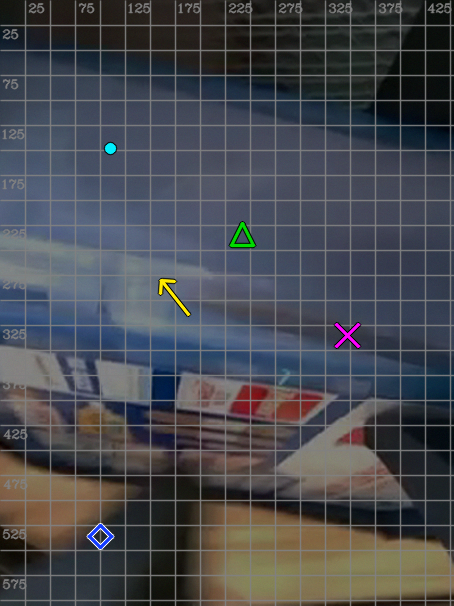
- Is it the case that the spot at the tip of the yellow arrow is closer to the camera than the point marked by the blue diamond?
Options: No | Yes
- Yes
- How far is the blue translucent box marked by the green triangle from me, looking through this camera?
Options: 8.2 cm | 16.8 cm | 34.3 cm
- 8.2 cm
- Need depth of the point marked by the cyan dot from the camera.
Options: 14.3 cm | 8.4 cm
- 8.4 cm
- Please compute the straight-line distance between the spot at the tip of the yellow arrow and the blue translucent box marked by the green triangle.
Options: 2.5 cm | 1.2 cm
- 1.2 cm
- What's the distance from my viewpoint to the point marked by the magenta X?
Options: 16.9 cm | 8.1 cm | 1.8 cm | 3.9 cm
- 8.1 cm
